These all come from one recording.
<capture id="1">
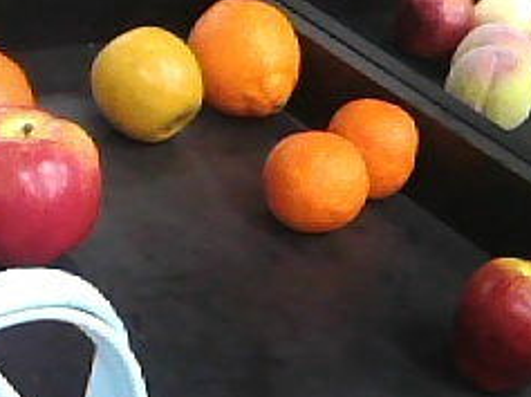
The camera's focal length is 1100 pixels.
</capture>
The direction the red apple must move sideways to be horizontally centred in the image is right.
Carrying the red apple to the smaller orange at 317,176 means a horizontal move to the right in the frame.
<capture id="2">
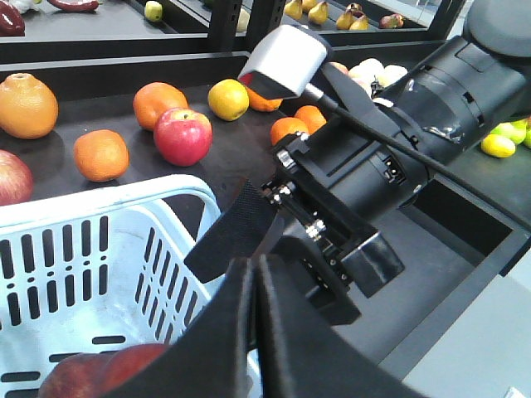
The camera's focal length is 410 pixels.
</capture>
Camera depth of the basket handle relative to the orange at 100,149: closer.
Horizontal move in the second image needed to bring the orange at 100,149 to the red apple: right.
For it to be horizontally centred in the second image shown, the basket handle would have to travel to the right.
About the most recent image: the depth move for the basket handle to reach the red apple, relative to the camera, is farther
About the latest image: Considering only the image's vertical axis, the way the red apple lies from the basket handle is up.
